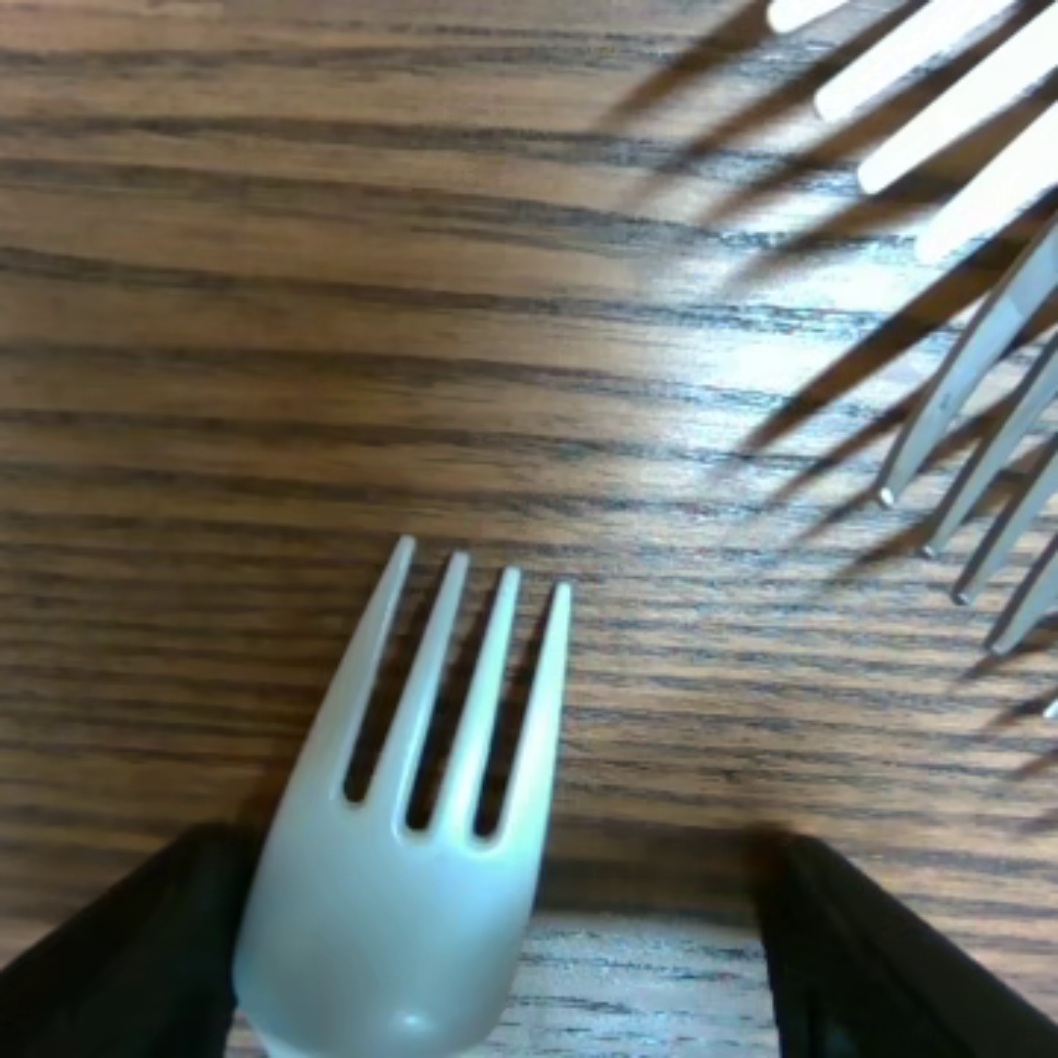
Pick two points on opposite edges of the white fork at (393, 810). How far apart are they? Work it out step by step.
True size ≈ 2.5 cm
Endpoints: (289, 783), (541, 850)
Size in the image = sqrt((541 - 289)^2 + (850 - 783)^2) = 261 px
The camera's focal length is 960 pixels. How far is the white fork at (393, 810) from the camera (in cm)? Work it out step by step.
Depth = focal length * true size / size in the image = 960 * 2.5 / 261 = 9.2 cm
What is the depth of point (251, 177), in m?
0.085
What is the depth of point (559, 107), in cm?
8.3
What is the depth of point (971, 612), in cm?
9.2
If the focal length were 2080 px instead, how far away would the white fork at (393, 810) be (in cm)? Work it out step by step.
Depth = focal length * true size / size in the image = 2080 * 2.5 / 261 = 19.9 cm
